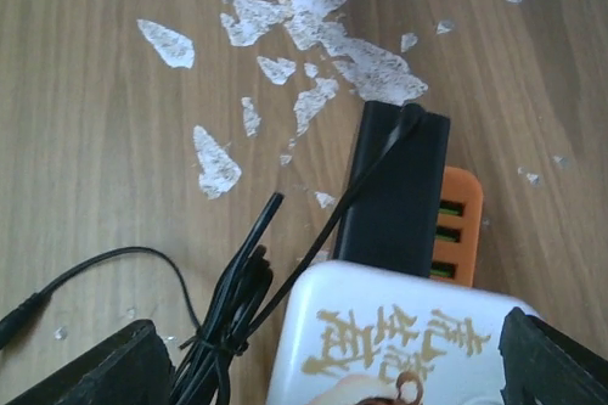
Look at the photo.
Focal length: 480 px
<question>Where should a robot be, left or right of the orange power strip, to push it away from the side edge of the picture it's nearest?</question>
<answer>Right</answer>
<question>Would a small move of the gripper to the camera's right take it farther from the orange power strip?</question>
<answer>No</answer>
